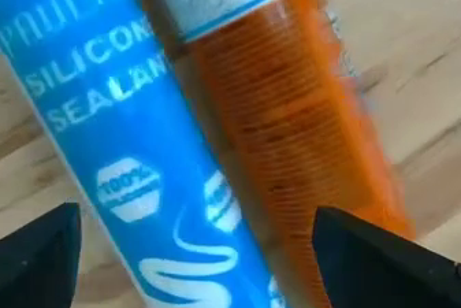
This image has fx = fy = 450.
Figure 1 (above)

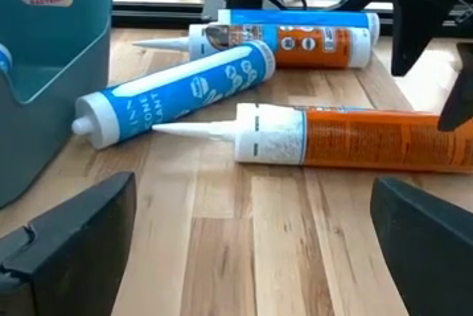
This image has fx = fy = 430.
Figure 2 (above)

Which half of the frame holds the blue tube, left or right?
Left

